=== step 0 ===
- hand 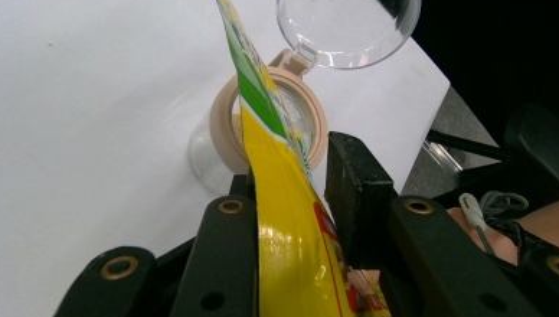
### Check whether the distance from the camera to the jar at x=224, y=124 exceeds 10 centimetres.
Yes

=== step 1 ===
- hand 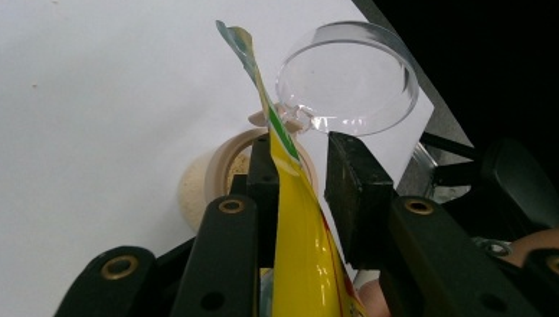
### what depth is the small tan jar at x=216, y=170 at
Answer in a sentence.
From the lens, the small tan jar at x=216, y=170 is about 19.3 centimetres away.

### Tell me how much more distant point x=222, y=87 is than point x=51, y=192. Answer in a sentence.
How much farther point x=222, y=87 is than point x=51, y=192 from the camera: 8.2 centimetres.

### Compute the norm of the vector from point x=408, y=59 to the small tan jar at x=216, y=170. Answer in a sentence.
A straight line from point x=408, y=59 to the small tan jar at x=216, y=170 would be 12.3 centimetres long.

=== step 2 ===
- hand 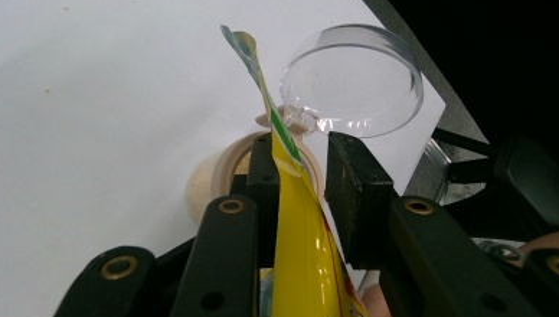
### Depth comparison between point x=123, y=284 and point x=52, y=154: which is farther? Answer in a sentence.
Of the two, point x=123, y=284 and point x=52, y=154, the farther is point x=52, y=154.

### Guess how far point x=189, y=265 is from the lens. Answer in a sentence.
The depth of point x=189, y=265 is 5.7 centimetres.

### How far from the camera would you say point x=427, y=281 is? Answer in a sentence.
Along the camera's viewing axis, point x=427, y=281 is 5.8 centimetres out.

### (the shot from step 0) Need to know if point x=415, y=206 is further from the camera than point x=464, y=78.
No

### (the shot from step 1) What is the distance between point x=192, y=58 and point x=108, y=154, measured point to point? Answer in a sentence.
The straight-line distance between point x=192, y=58 and point x=108, y=154 is 11.6 centimetres.

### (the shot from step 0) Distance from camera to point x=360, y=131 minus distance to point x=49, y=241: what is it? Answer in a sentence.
The camera's distance to point x=360, y=131 is greater than its distance to point x=49, y=241 by 15.0 centimetres.

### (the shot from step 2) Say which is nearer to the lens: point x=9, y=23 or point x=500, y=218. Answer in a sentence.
Looking at point x=9, y=23 and point x=500, y=218, the camera sits closer to point x=9, y=23.

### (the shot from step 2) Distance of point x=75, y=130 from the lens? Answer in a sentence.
Point x=75, y=130 has a depth from the camera of 23.7 centimetres.

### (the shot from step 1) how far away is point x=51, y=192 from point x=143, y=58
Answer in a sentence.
From point x=143, y=58 to point x=51, y=192 it is 12.9 centimetres.

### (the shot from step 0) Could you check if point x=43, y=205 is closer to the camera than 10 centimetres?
No

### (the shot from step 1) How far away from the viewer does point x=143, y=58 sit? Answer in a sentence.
The scene depth at point x=143, y=58 is 26.7 centimetres.

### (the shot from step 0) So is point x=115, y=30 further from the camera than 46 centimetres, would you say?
No

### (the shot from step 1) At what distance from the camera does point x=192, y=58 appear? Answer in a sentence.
The scene depth at point x=192, y=58 is 29.0 centimetres.

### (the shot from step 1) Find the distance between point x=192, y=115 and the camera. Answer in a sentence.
In camera coordinates, point x=192, y=115 has a depth of 28.2 centimetres.

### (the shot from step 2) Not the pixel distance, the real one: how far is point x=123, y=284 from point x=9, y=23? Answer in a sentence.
The vector from point x=123, y=284 to point x=9, y=23 has a length of 27.2 centimetres.

